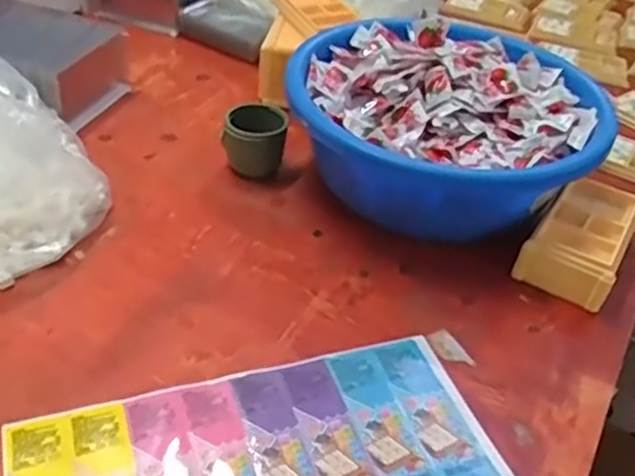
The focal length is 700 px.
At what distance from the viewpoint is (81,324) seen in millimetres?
567

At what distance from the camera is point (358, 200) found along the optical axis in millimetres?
684

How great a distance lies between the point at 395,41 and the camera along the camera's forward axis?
2.562 ft

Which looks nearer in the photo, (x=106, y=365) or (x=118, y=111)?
(x=106, y=365)

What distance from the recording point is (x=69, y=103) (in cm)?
83.0

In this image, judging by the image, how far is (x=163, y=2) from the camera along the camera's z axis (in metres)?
0.991

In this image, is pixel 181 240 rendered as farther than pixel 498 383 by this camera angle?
Yes

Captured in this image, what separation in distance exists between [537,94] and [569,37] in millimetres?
417

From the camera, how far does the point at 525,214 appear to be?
676mm

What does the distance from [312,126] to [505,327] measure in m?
0.250

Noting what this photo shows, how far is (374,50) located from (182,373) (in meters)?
0.426

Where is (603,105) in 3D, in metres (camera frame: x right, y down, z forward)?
(0.297, -0.138, 0.734)

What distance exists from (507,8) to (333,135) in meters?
0.676

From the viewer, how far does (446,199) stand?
2.052 ft

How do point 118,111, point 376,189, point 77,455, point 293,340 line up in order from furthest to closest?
point 118,111
point 376,189
point 293,340
point 77,455

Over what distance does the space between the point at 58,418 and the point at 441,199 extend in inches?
14.33

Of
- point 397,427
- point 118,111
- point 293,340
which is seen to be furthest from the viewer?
point 118,111

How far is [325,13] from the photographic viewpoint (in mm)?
852

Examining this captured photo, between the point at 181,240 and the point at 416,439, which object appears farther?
the point at 181,240

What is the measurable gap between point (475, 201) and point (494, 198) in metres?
0.016

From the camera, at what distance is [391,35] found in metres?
0.784

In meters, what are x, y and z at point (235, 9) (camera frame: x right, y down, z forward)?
(-0.119, -0.332, 1.004)

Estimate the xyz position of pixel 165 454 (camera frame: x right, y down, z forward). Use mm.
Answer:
(-106, 152, 485)
